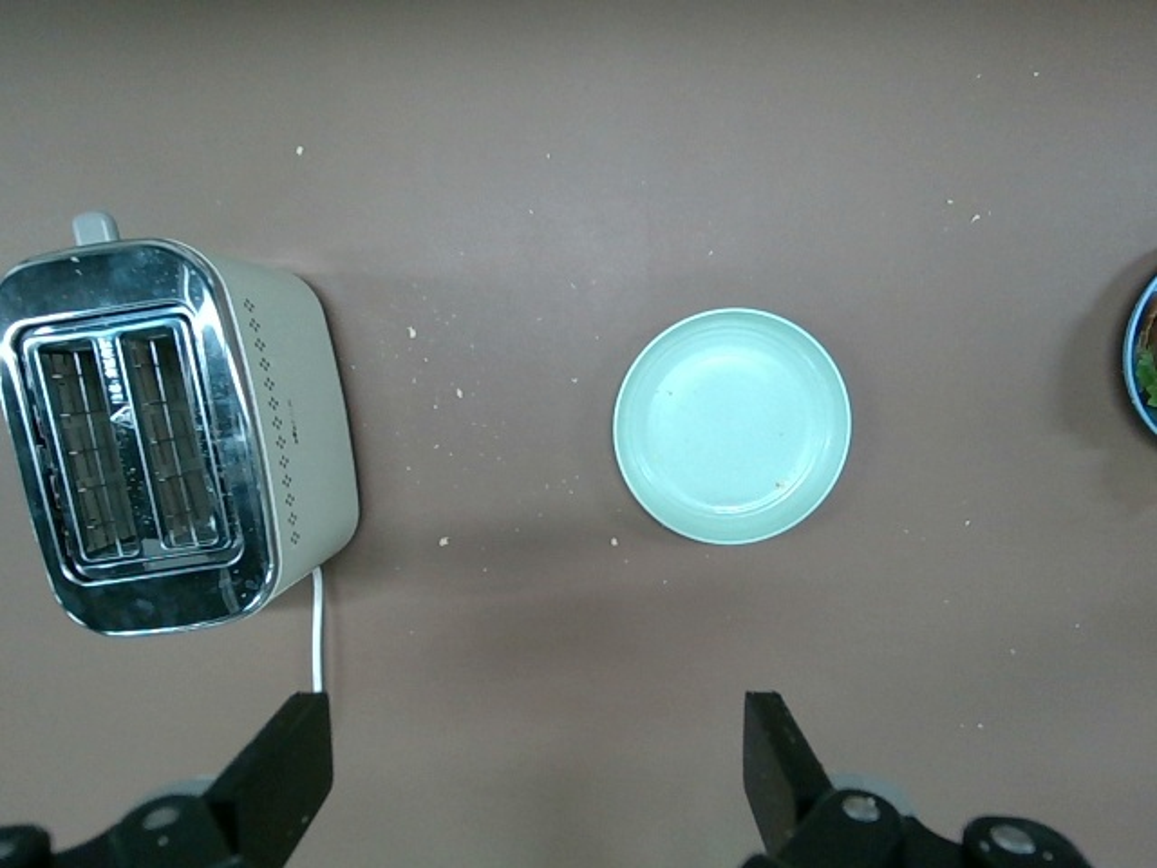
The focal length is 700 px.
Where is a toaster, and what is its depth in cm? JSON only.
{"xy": [174, 407], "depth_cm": 45.7}
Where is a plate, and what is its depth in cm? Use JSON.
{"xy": [733, 411], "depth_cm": 59.4}
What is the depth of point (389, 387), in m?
0.603
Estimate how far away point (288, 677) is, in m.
0.636
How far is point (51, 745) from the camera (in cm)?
64.9
